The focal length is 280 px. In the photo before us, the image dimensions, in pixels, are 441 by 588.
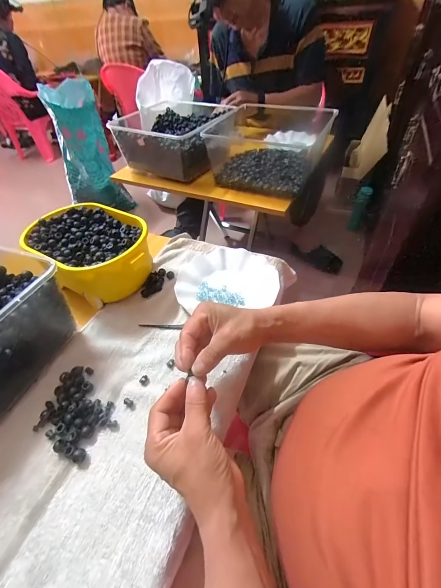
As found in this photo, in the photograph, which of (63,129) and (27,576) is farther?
(63,129)

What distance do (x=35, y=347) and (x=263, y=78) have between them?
4.197ft

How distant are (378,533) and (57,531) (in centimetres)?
31.4

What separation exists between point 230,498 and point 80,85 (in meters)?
1.72

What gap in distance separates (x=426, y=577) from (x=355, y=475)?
6.9 cm

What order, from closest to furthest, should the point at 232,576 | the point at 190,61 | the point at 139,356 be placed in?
1. the point at 232,576
2. the point at 139,356
3. the point at 190,61

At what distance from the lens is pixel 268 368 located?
47.0 cm

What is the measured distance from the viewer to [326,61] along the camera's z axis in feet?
4.34

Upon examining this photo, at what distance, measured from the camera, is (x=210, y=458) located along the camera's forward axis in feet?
0.82

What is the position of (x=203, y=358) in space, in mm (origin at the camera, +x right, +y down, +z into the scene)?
(-20, 74, 314)

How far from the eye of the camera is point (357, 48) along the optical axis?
51.74 inches

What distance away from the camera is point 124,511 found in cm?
30.1

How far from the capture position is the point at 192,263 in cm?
54.0

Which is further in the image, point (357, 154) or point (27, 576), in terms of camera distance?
point (357, 154)

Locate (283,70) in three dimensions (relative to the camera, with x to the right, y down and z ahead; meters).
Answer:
(0.245, -0.870, 1.076)

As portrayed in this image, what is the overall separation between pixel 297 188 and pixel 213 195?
0.750ft

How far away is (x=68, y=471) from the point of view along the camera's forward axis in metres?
0.33

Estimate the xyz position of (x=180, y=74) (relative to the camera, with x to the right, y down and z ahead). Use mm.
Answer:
(-189, -1047, 1319)

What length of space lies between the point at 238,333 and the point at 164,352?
0.532 ft

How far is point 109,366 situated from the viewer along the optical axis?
0.42 metres

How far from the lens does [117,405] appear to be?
38.0 centimetres

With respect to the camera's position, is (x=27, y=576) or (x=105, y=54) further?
(x=105, y=54)

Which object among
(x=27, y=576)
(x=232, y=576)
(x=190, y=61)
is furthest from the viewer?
(x=190, y=61)
